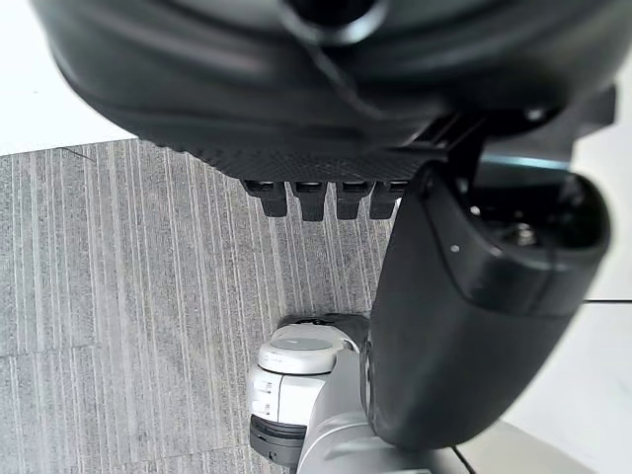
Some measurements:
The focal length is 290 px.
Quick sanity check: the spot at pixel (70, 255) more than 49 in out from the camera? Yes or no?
no
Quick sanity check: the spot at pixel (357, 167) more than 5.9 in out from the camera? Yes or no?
no
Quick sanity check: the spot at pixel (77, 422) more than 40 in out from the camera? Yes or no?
no
